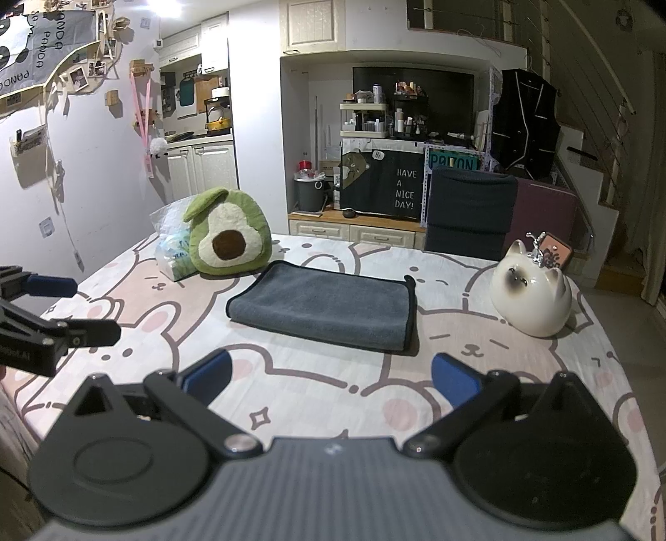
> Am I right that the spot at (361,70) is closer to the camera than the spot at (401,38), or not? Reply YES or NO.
NO.
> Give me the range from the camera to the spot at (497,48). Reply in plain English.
Measured from the camera, the spot at (497,48) is 1311 millimetres away.
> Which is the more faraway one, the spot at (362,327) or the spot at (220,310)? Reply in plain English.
Comparing the spot at (220,310) and the spot at (362,327), the more distant object is the spot at (220,310).
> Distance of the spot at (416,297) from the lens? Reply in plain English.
Looking through the camera, the spot at (416,297) is about 545 millimetres away.
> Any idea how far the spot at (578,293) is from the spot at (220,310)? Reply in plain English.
The spot at (578,293) and the spot at (220,310) sit about 763 millimetres from each other.
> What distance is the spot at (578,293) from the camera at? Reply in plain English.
The depth of the spot at (578,293) is 542 millimetres.
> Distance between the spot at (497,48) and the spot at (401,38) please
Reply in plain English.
Between the spot at (497,48) and the spot at (401,38), the distance is 621 millimetres.
